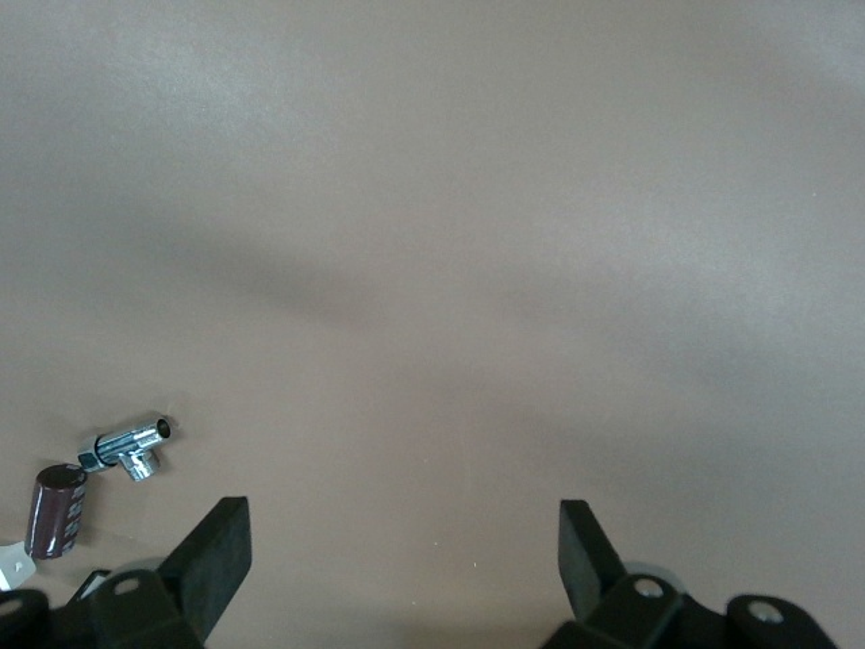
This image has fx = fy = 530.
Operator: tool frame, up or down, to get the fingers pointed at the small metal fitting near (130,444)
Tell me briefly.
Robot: You'd move down.
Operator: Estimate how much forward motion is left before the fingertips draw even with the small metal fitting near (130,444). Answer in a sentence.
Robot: Along where the gripper points, the separation between its tips and the small metal fitting near (130,444) is 188 mm.
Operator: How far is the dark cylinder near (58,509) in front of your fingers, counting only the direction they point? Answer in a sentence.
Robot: For the fingertips to be even with the dark cylinder near (58,509), the arm must advance 190 mm.
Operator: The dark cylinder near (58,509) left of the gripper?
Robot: yes
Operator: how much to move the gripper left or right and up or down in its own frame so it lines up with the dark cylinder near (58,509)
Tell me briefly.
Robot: Go 253 mm left and 79 mm down.
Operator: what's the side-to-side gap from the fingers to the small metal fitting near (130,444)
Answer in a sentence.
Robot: Relative to the jaws, the side-to-side position of the small metal fitting near (130,444) is 199 mm left.
